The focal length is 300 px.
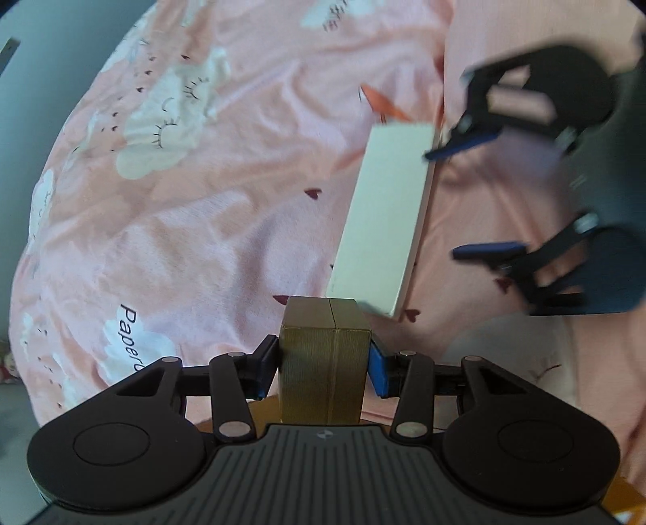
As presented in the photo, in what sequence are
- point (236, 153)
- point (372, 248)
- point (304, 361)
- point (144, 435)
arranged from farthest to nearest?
point (236, 153) > point (372, 248) > point (304, 361) > point (144, 435)

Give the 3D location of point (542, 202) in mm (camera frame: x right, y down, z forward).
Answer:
(155, -48, 170)

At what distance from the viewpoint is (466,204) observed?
210mm

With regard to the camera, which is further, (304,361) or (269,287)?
(269,287)

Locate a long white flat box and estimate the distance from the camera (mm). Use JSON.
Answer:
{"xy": [384, 218], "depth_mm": 219}

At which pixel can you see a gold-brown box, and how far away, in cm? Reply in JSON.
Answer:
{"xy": [325, 364], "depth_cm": 12.3}

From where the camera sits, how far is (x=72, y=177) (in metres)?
0.351

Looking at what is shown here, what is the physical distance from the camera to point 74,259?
0.299m

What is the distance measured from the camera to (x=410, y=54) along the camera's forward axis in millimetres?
219

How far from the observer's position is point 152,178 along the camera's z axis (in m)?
0.331

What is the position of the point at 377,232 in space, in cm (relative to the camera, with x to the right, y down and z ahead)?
(4.0, -2.8, 21.9)

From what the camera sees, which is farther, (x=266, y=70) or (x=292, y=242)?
(x=266, y=70)

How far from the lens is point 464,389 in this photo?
0.083m

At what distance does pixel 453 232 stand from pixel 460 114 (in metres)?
0.094

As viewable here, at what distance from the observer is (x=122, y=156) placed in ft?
1.123

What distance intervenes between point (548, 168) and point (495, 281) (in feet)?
0.299

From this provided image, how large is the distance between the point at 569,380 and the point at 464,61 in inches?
9.81

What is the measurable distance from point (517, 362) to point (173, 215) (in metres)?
0.327

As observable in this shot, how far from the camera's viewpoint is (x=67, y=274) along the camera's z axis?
0.304 metres
